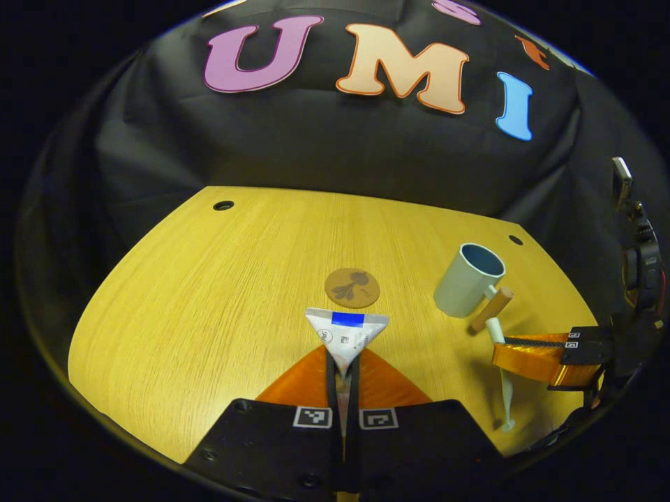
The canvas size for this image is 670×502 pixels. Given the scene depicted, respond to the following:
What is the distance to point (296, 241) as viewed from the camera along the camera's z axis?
0.415 m

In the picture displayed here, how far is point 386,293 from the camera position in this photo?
329mm

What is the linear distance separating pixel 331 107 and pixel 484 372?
2.168ft

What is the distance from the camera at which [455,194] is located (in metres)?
0.596

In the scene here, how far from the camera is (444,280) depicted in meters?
0.300

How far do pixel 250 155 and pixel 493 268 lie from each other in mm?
611

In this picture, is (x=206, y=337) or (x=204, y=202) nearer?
(x=206, y=337)

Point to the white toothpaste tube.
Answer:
(347, 333)

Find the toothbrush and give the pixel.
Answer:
[504, 390]

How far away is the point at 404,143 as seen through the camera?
0.500 metres

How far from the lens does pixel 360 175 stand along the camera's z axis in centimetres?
57.6

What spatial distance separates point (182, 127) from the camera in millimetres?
408

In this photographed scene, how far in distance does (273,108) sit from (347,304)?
20.59 inches

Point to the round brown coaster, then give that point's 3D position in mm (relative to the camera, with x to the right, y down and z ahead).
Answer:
[352, 287], at (26, 62, 329)

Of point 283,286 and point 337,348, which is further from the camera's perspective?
point 283,286

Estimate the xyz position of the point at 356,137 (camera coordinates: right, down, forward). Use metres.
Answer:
(0.052, -0.328, 0.496)

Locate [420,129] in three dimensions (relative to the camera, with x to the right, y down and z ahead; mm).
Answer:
(215, -361, 467)

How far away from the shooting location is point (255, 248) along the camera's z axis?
1.254 feet

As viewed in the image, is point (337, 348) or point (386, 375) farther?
point (337, 348)

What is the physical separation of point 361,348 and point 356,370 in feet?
0.060
